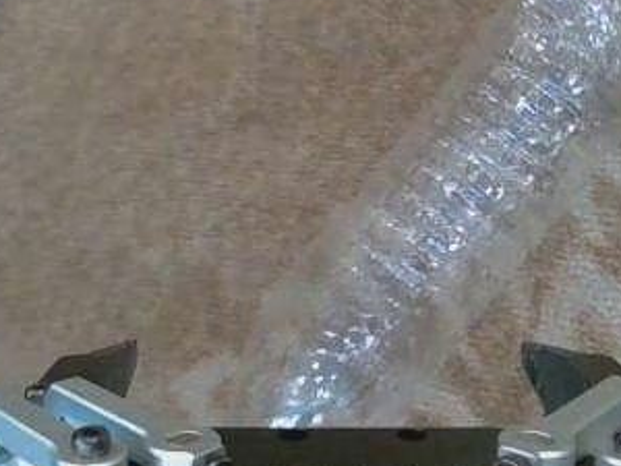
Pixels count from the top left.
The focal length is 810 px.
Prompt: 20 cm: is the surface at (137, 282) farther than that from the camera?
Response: yes

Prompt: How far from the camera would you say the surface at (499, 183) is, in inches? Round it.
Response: Depth: 12 in.

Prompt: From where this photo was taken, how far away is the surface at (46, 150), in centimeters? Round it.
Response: The surface at (46, 150) sits about 45 cm away.

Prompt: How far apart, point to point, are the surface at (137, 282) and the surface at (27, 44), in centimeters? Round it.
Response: About 19 cm apart.

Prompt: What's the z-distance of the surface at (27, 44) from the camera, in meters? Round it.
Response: Its depth is about 0.49 m.

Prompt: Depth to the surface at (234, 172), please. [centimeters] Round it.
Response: The surface at (234, 172) sits about 39 cm away.

